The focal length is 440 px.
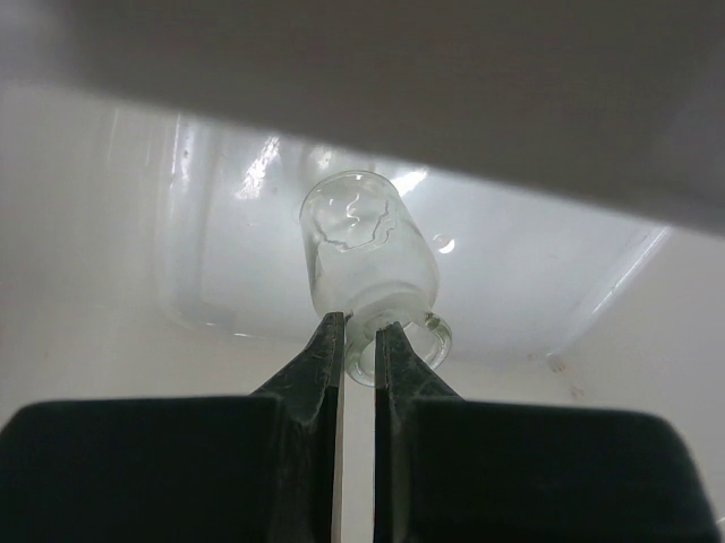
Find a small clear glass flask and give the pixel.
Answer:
[368,243]

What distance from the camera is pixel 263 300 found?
0.253 metres

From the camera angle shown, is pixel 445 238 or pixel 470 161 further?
pixel 445 238

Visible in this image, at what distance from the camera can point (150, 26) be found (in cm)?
16.1

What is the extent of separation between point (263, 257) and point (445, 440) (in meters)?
0.211

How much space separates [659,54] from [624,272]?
13.3cm

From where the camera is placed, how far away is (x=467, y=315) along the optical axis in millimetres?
286

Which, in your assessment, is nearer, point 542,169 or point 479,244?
point 542,169

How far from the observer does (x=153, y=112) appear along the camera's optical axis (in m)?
0.180

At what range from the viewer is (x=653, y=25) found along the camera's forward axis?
0.189 metres

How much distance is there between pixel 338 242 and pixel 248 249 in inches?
3.62

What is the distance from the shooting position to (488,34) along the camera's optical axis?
0.181 m

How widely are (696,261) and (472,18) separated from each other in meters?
0.191

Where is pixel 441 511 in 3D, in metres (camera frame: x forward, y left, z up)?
(0.030, -0.005, -0.016)

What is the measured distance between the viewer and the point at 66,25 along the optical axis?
157 millimetres

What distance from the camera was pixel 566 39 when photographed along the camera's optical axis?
18.7cm

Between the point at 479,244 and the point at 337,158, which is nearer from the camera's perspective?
the point at 337,158

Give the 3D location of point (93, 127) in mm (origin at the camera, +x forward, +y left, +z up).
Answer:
(180, 111, 60)
